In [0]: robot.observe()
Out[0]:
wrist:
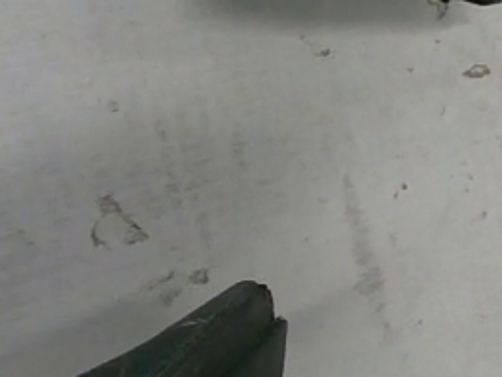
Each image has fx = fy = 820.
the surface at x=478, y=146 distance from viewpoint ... 10.0 inches
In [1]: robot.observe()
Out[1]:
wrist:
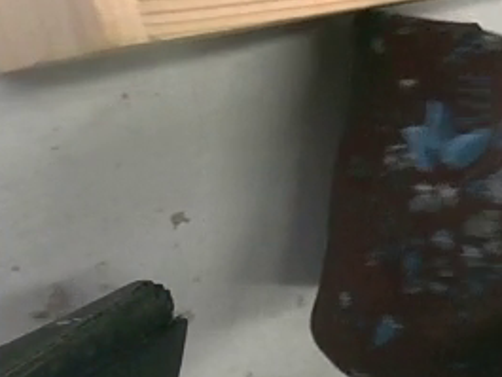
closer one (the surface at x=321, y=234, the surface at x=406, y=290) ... the surface at x=406, y=290
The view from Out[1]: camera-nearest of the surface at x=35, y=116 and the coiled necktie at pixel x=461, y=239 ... the coiled necktie at pixel x=461, y=239
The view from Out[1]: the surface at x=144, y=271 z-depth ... 7.6 inches
